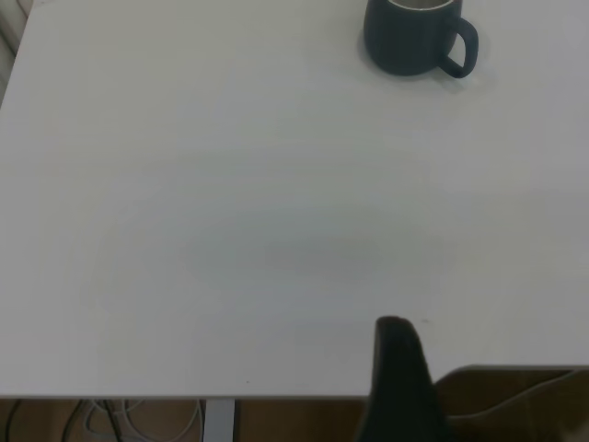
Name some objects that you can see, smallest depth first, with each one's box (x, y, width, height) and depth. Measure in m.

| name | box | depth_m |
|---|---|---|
| dark gray mug | [364, 0, 115, 78] | 0.543 |
| black cable | [61, 400, 24, 42] | 1.305 |

